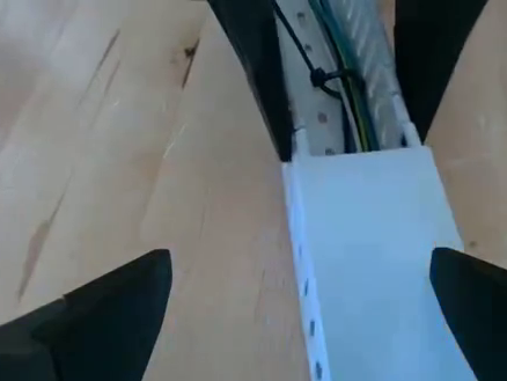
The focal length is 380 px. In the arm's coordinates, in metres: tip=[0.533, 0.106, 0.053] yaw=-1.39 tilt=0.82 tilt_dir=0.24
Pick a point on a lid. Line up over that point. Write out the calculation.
Lid: pixel (374, 266)
Where the gripper would land: (305, 281)
Error right in the image ≈ 0.022 m
Error up in the image ≈ 0.004 m
Image right, in the arm's axes = (cos(yaw), sin(yaw)) = (cos(-1.39), sin(-1.39)) = (0.180, -0.984)
Image up, in the arm's axes = (-sin(yaw), cos(yaw)) = (0.984, 0.180)
Move = error right × image right + error up × image up = 0.022 × (0.180, -0.984) + 0.004 × (0.984, 0.180) = (0.008, -0.021) m
New position = tip + move = (0.533, 0.106) + (0.008, -0.021) = (0.541, 0.085) m
Length of the move = √(0.008² + (-0.021)²) = 0.022 m
Already lined up (within 0.02 m)? 0.022 ≥ 0.02, so no
